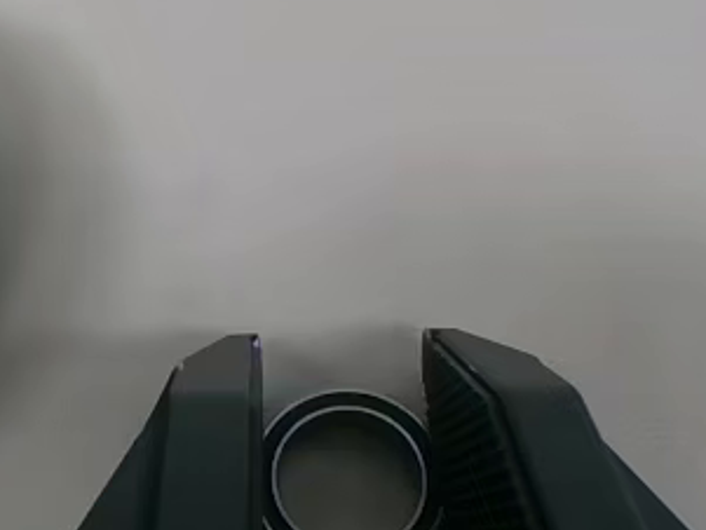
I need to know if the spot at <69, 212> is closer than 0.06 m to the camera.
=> No.
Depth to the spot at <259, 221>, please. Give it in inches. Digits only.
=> 4.7
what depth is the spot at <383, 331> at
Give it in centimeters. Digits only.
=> 11.0
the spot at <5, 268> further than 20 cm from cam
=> No.
